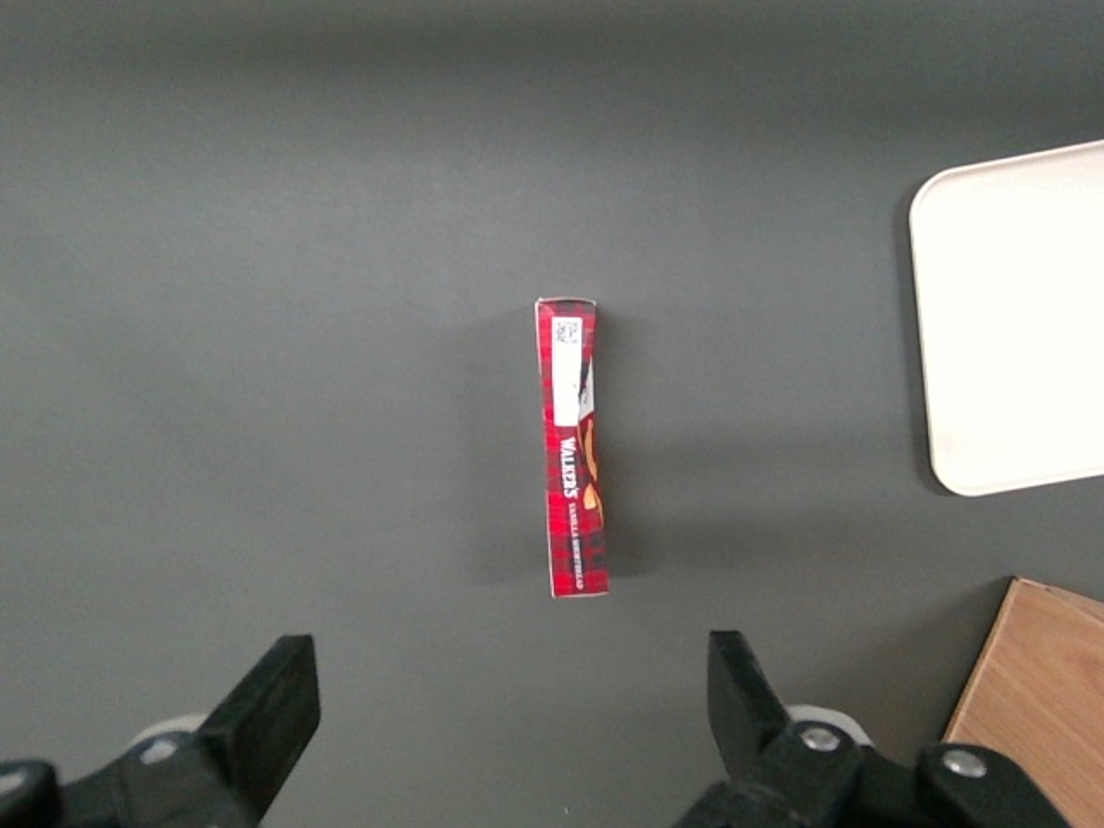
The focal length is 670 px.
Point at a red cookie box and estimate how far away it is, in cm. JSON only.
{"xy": [575, 451], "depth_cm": 47.7}
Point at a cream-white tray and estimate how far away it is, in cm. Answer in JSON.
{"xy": [1018, 309], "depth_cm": 53.7}
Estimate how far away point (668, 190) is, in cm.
53.1
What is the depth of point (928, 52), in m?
0.511
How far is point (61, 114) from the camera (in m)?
0.528
